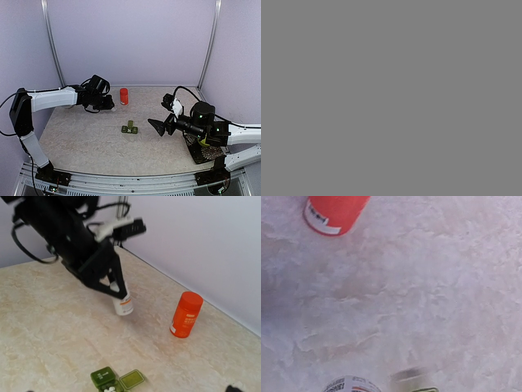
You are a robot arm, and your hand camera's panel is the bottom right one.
[request] How far does the camera sit from point (321, 219)? No need to be exact.
[reply] Its depth is about 231 millimetres.
[request] Find which of point (343, 304) and point (478, 218) lies farther from the camera.
[reply] Point (478, 218) is deeper.
[request] What's the range from the camera to point (481, 386)? No need to be exact.
[reply] 292 millimetres, roughly.
[request] Estimate the camera's range to point (466, 321). No need to be exact.
[reply] 306 millimetres.
[request] Is point (335, 204) further away from the camera than point (504, 311)?
[reply] No.
